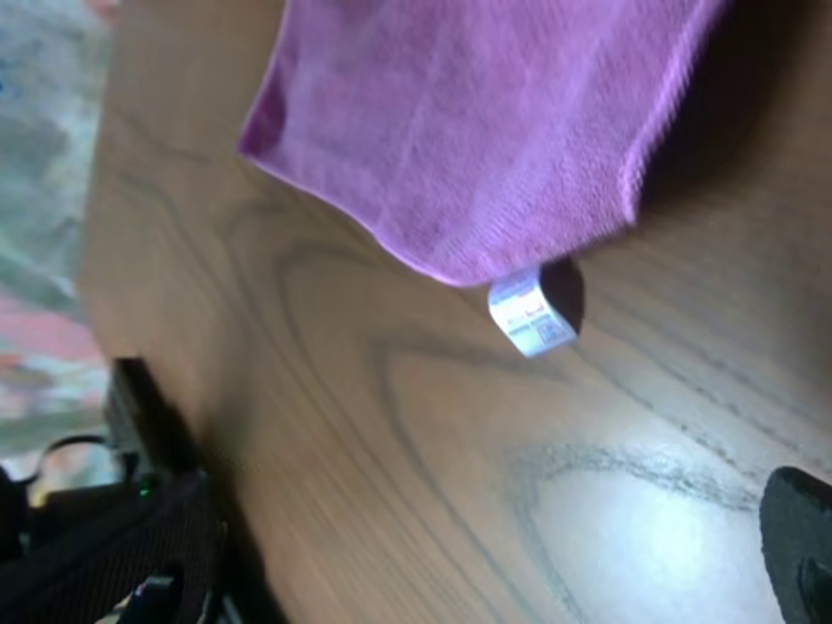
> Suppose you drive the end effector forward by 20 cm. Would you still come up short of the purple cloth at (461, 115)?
nope
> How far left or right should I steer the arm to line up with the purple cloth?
0.9 cm to the left
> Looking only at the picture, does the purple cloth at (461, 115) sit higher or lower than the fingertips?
higher
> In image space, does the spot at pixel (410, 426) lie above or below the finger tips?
above
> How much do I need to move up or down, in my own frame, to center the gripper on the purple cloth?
4.9 cm up
